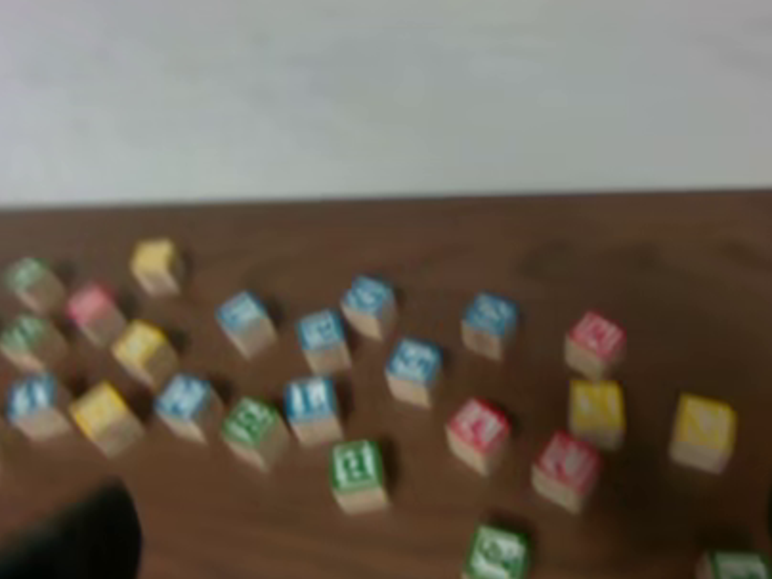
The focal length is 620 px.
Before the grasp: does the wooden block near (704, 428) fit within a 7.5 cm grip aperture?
yes
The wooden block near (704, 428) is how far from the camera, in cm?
The depth is 38.0 cm.
